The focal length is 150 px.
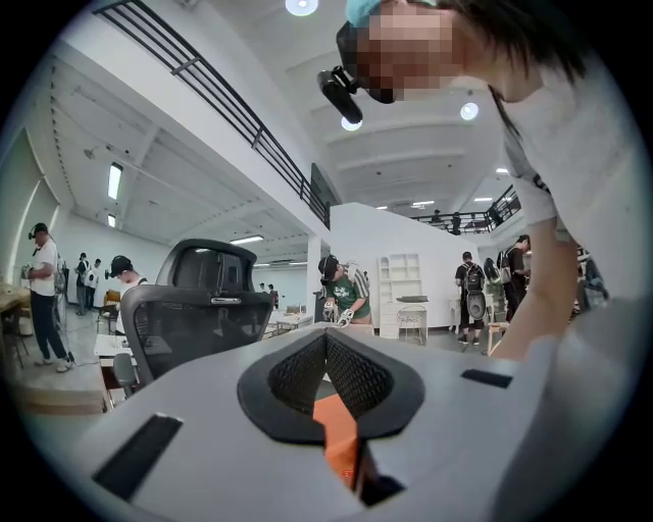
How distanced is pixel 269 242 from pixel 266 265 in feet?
5.322

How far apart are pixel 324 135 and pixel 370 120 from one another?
136.2 centimetres

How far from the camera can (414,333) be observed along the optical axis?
9.552 ft

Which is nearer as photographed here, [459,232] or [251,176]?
[251,176]

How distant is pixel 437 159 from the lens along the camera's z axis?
12.749ft

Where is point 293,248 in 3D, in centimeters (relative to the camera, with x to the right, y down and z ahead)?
(-103.0, -29.7, 501.2)

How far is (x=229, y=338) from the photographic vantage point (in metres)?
0.454

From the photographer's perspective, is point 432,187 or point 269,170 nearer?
point 269,170

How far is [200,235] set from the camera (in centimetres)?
364.4

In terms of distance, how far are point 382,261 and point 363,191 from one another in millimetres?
3506

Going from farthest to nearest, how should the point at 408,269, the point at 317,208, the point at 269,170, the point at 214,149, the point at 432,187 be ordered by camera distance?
the point at 432,187, the point at 317,208, the point at 408,269, the point at 269,170, the point at 214,149

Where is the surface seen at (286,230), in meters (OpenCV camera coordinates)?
(-0.966, -0.665, 3.787)

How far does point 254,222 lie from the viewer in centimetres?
330.5

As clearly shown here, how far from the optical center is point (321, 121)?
342.4 centimetres

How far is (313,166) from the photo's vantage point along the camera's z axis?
4.151 meters

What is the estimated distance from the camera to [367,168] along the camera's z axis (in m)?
4.756

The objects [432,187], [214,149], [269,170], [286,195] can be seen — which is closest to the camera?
[214,149]

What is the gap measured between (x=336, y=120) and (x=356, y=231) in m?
3.154

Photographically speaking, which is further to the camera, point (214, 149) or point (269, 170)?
point (269, 170)

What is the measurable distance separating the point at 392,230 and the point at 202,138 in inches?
157.35

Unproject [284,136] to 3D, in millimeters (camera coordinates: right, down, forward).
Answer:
(-854, -2572, 2712)

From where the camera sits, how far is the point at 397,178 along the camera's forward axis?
5.032 meters

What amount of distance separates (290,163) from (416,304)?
4.124 meters
